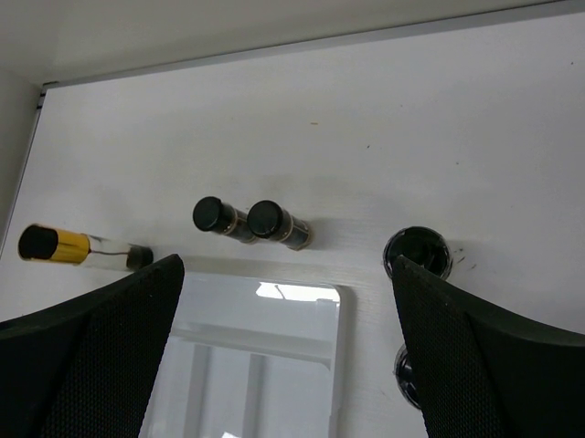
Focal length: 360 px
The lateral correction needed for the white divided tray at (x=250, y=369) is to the left.
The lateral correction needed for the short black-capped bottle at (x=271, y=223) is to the left.
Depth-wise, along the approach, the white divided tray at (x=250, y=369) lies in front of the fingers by 6.1 centimeters.
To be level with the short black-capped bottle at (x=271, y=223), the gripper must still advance 15.3 centimeters.
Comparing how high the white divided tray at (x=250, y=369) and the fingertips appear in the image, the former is lower.
